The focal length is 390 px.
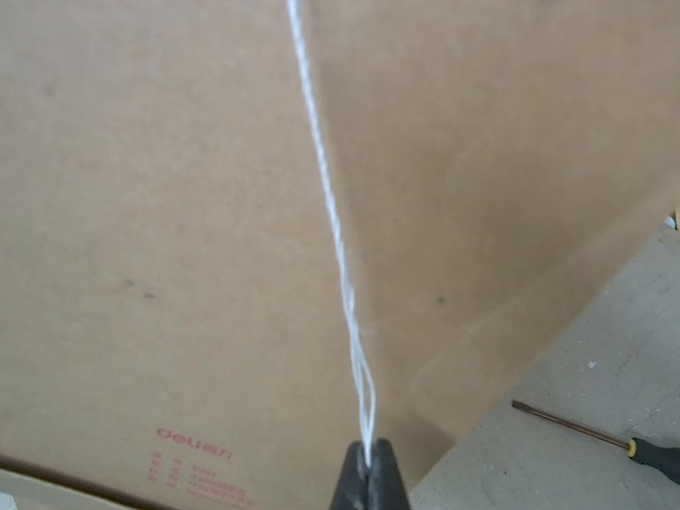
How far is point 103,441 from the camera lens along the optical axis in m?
0.13

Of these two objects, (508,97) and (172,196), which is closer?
(508,97)

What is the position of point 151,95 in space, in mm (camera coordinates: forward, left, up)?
(68, 32, 25)

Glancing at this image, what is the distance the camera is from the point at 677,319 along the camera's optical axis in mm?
407

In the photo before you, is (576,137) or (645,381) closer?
(576,137)

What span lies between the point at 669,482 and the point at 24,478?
44.2 centimetres

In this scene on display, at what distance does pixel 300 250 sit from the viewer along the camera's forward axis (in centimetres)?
8.1

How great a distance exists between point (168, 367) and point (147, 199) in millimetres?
46

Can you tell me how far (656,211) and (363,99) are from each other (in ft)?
0.17

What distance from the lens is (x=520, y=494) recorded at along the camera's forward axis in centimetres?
32.1

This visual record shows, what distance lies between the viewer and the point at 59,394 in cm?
12.1

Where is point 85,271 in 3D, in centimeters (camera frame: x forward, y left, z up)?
(9.4, 5.8, -0.3)

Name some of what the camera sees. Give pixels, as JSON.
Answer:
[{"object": "white string", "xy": [323, 162]}]

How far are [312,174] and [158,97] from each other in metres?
0.03

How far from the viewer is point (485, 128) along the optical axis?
0.193 feet

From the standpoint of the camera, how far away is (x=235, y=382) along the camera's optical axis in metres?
0.10

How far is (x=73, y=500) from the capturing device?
15.6cm

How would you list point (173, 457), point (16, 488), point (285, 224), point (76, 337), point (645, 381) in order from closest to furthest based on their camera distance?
point (285, 224) → point (76, 337) → point (173, 457) → point (16, 488) → point (645, 381)
